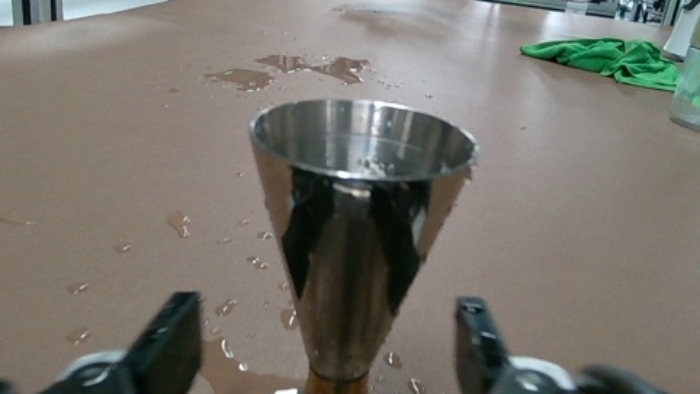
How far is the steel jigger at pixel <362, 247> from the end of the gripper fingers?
2.3 inches
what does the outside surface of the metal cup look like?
It's smooth, shiny metal with dark reflections running down the sides.
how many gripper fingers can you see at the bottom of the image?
two
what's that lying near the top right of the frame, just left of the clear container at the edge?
a crumpled green cloth
